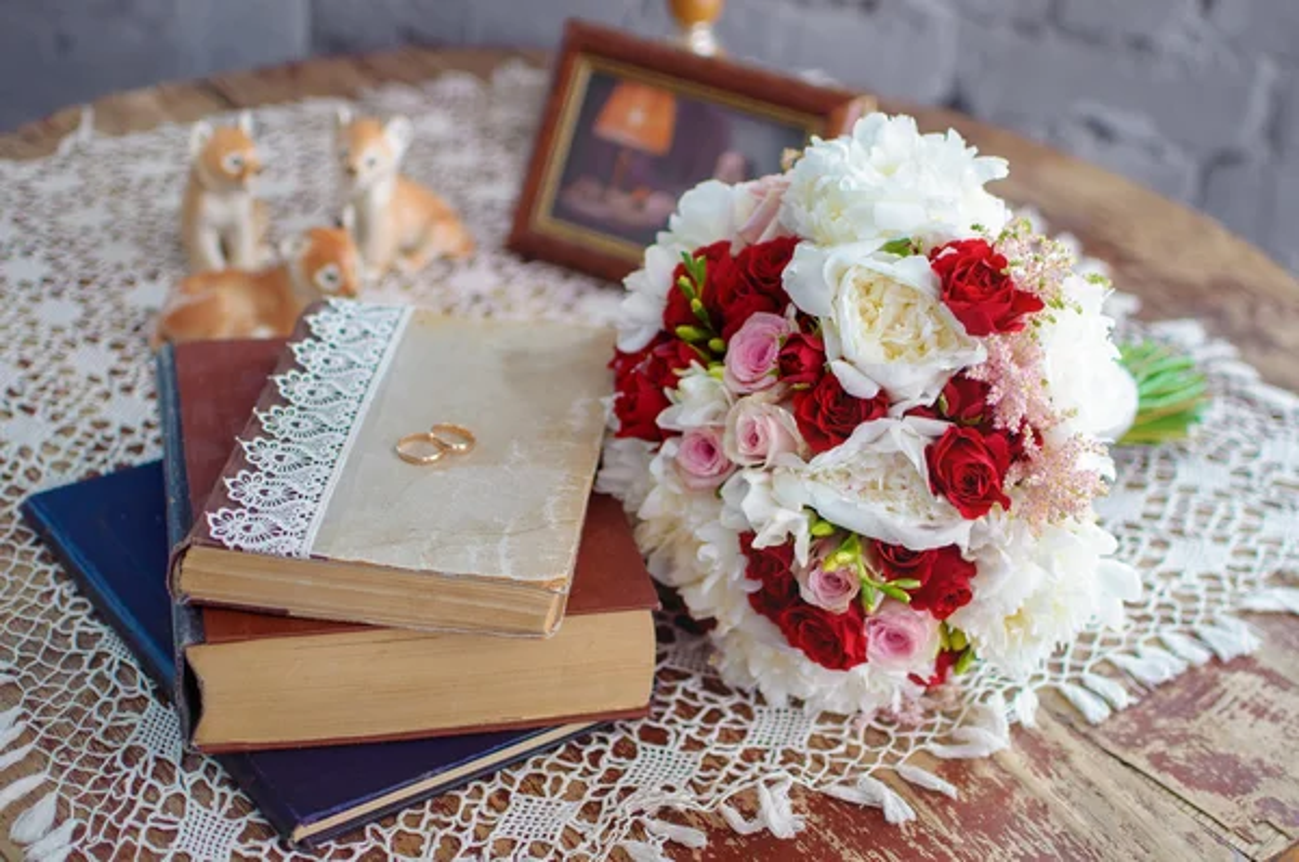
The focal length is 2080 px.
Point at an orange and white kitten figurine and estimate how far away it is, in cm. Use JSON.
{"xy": [263, 291], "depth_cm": 107.8}
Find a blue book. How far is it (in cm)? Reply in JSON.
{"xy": [143, 618], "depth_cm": 85.1}
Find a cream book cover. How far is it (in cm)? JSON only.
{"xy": [395, 510], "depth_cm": 81.5}
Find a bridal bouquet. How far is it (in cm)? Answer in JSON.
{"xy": [869, 423], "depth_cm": 80.1}
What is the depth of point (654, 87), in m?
1.187
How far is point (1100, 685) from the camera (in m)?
0.902
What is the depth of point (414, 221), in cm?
119.0
